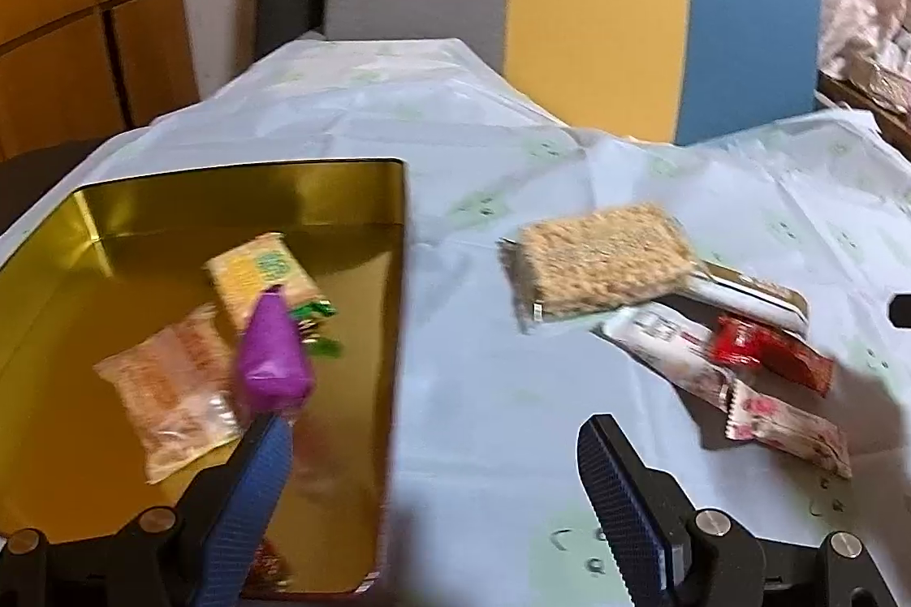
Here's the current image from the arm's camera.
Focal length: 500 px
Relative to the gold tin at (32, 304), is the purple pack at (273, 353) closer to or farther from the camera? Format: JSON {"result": "closer"}
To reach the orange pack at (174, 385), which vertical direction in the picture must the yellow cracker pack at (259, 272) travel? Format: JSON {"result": "down"}
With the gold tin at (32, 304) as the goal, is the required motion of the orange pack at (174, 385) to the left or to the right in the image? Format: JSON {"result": "left"}
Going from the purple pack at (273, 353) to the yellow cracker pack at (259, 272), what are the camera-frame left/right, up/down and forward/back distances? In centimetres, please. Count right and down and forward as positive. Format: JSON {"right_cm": -4, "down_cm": -3, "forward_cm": 9}
